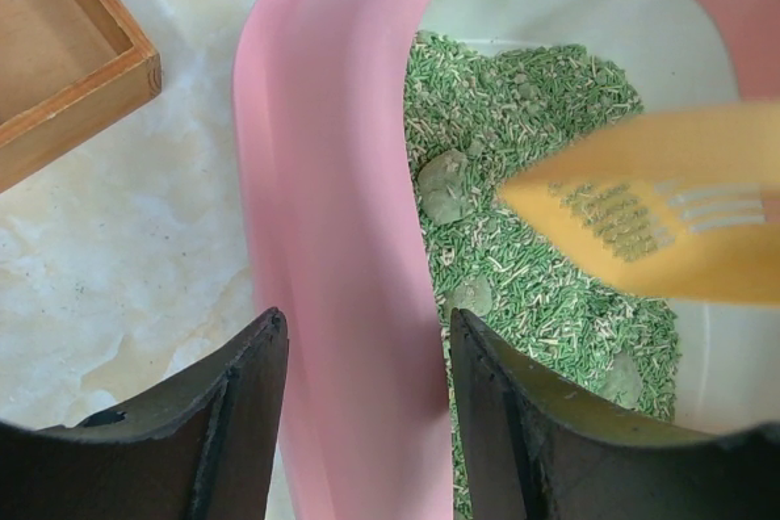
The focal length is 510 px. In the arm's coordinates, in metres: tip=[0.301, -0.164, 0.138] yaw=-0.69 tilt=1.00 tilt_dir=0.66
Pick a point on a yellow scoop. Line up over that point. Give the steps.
Yellow scoop: at (662, 204)
Where the gripper would land: (369, 322)
Gap right in the picture: about 0.089 m
Gap up in the picture: about 0.036 m
Picture right, in the arm's axes = (cos(yaw), sin(yaw)) = (cos(-0.69), sin(-0.69)) = (0.771, -0.637)
Picture up, in the arm's axes = (-sin(yaw), cos(yaw)) = (0.637, 0.771)
Move = gap right * picture right + gap up * picture up = 0.089 * (0.771, -0.637) + 0.036 * (0.637, 0.771) = (0.092, -0.029) m
Goal = tip + move = (0.301, -0.164) + (0.092, -0.029) = (0.393, -0.193) m
Distance to move = sqrt(0.092^2 + (-0.029)^2) = 0.096 m
Already lined up (within 0.02 m)? 0.096 >= 0.02, so no
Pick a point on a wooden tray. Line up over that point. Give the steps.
Wooden tray: at (46, 59)
Where the gripper would land: (369, 322)
Gap right in the picture: about -0.118 m
Gap up in the picture: about 0.115 m
Picture right, in the arm's axes = (cos(yaw), sin(yaw)) = (cos(-0.69), sin(-0.69)) = (0.771, -0.637)
Picture up, in the arm's axes = (-sin(yaw), cos(yaw)) = (0.637, 0.771)
Move = gap right * picture right + gap up * picture up = -0.118 * (0.771, -0.637) + 0.115 * (0.637, 0.771) = (-0.018, 0.164) m
Goal = tip + move = (0.301, -0.164) + (-0.018, 0.164) = (0.283, 0.000) m
Distance to move = sqrt((-0.018)^2 + 0.164^2) = 0.165 m
Already lined up (within 0.02 m)? 0.165 >= 0.02, so no
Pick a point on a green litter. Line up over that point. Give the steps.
Green litter: at (483, 117)
Where the gripper would land: (369, 322)
Gap right in the picture: about 0.101 m
Gap up in the picture: about 0.110 m
Picture right, in the arm's axes = (cos(yaw), sin(yaw)) = (cos(-0.69), sin(-0.69)) = (0.771, -0.637)
Picture up, in the arm's axes = (-sin(yaw), cos(yaw)) = (0.637, 0.771)
Move = gap right * picture right + gap up * picture up = 0.101 * (0.771, -0.637) + 0.110 * (0.637, 0.771) = (0.148, 0.020) m
Goal = tip + move = (0.301, -0.164) + (0.148, 0.020) = (0.449, -0.144) m
Distance to move = sqrt(0.148^2 + 0.020^2) = 0.149 m
Already lined up (within 0.02 m)? 0.149 >= 0.02, so no
